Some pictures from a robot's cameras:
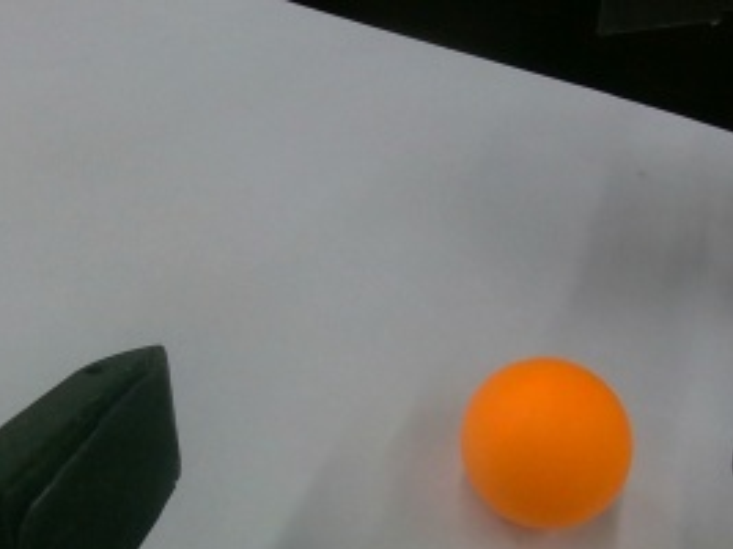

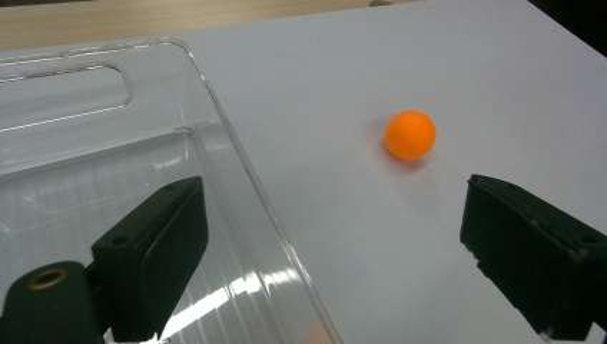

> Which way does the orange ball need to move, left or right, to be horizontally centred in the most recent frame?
left
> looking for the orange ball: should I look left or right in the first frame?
right
